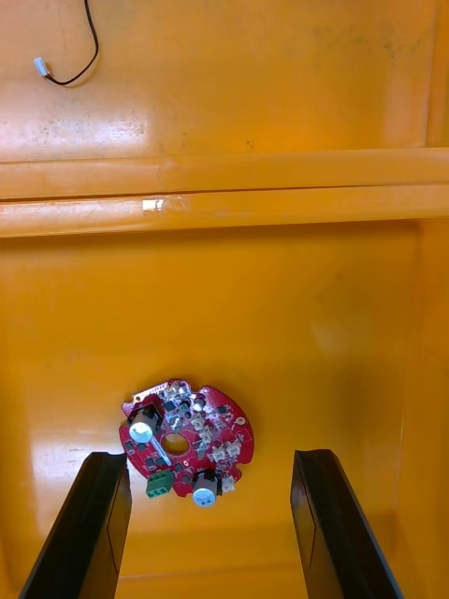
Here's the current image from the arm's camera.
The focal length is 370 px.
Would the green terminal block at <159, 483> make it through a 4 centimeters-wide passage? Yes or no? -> Yes
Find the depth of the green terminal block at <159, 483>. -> 24.8 centimeters
